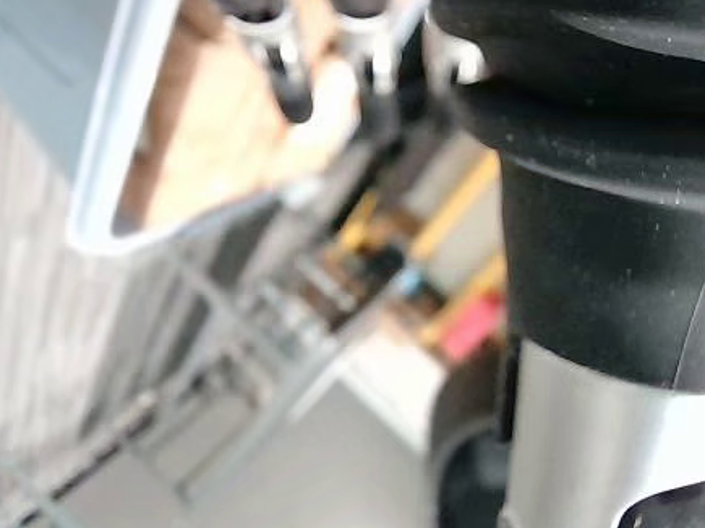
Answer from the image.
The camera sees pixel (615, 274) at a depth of 3.5 inches.
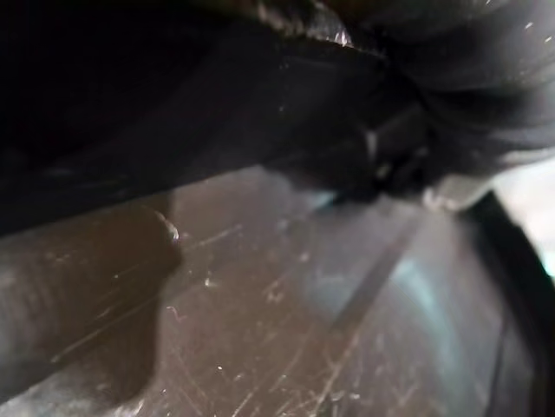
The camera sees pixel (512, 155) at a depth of 5.1 inches.
